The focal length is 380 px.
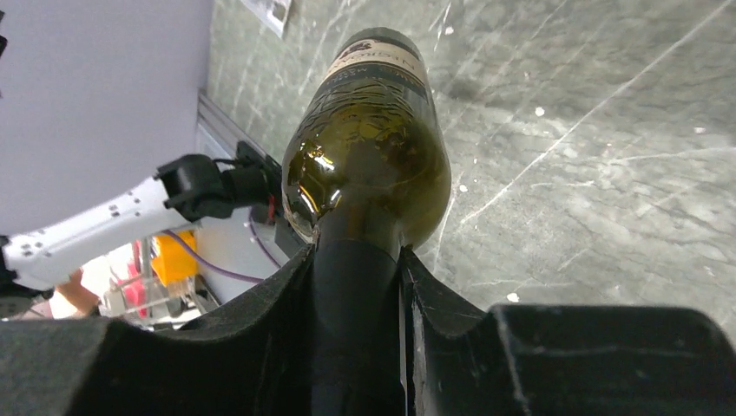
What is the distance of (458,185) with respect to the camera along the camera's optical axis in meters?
0.353

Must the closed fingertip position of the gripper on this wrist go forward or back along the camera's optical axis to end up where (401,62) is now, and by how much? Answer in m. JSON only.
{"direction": "forward", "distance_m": 0.047}

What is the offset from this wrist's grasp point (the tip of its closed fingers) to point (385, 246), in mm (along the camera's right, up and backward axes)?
(9, 6, 29)

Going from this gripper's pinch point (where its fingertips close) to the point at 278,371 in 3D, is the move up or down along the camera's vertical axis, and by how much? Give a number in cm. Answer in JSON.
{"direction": "down", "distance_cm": 1.8}

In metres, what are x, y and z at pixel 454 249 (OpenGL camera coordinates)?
(0.078, -0.042, -0.370)

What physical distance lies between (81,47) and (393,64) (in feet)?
2.116

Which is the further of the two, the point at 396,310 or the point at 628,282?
the point at 628,282

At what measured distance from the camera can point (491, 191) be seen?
0.330m

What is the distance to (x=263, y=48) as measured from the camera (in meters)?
0.558

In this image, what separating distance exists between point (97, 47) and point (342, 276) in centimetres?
71.9

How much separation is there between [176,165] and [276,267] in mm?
233

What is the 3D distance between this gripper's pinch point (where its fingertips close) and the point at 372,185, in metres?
0.030

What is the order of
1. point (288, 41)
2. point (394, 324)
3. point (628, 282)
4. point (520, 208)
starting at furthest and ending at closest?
point (288, 41), point (520, 208), point (628, 282), point (394, 324)

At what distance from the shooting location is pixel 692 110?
225mm

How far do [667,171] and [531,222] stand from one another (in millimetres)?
98

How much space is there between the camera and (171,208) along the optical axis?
0.485 m

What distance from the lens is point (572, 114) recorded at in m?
0.273

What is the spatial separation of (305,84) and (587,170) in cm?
36.2

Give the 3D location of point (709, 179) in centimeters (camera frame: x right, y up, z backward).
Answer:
(20.2, 1.6, -22.5)

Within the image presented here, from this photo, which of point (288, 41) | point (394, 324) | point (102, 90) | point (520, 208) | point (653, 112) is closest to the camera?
point (394, 324)

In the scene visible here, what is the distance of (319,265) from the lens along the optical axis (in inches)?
4.43

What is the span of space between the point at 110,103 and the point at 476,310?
2.561 feet

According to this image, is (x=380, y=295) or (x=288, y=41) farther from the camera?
(x=288, y=41)

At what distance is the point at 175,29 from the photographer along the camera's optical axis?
659 millimetres

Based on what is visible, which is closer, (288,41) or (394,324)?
(394,324)

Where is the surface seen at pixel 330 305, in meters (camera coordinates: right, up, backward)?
(-0.011, -0.026, -0.097)

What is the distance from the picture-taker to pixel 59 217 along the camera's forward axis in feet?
2.296
